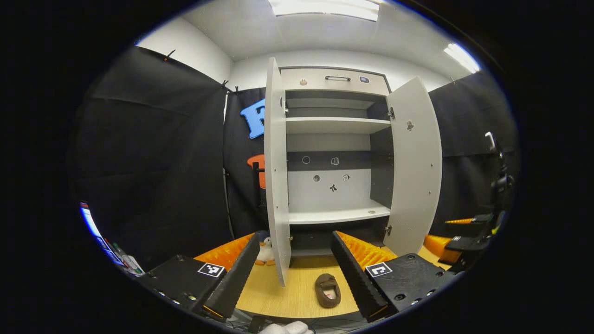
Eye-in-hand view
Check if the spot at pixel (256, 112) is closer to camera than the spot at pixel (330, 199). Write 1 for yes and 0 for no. 0
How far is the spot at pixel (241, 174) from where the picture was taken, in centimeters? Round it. 105 cm.
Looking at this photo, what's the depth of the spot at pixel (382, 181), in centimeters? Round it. 64 cm.
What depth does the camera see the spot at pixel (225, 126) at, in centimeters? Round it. 104 cm.
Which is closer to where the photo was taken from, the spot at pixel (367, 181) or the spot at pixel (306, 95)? The spot at pixel (306, 95).
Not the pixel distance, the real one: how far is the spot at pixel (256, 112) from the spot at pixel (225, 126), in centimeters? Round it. 28 cm.
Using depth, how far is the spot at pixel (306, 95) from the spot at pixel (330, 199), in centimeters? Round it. 60 cm.
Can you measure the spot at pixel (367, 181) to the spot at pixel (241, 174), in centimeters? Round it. 87 cm.
